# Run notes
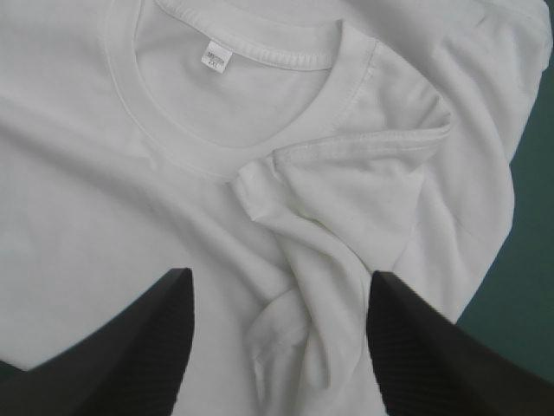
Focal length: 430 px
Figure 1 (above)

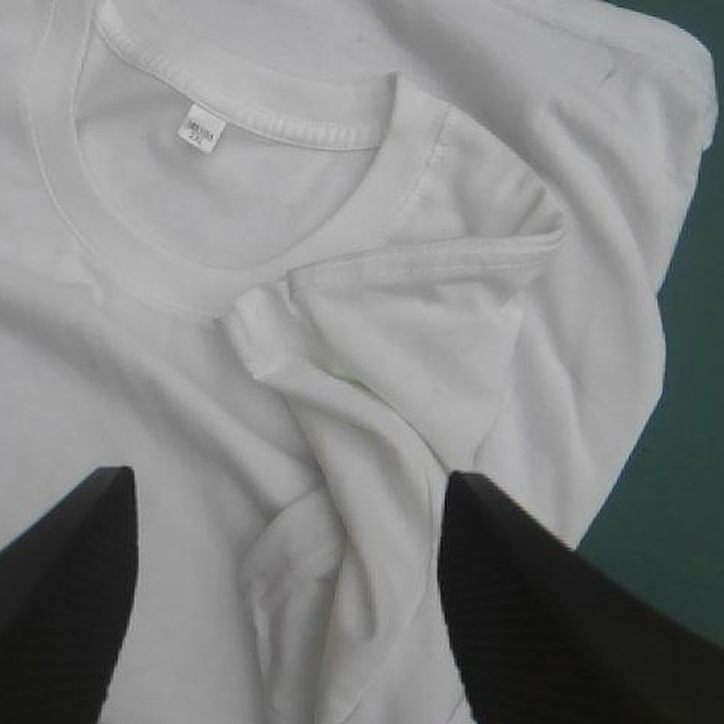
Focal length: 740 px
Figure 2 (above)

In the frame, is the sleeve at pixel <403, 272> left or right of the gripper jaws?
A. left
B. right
B. right
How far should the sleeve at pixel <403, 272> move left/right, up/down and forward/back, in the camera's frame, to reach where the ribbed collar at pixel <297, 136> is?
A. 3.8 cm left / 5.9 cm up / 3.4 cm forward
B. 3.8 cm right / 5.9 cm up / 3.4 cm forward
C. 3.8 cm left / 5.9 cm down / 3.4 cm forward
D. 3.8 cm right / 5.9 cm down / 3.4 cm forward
A. 3.8 cm left / 5.9 cm up / 3.4 cm forward
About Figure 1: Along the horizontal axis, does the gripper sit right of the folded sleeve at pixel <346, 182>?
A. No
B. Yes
A. No
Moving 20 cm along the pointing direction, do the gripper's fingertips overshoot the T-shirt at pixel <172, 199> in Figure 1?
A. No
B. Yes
B. Yes
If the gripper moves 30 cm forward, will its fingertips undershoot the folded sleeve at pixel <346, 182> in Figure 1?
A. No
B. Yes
A. No
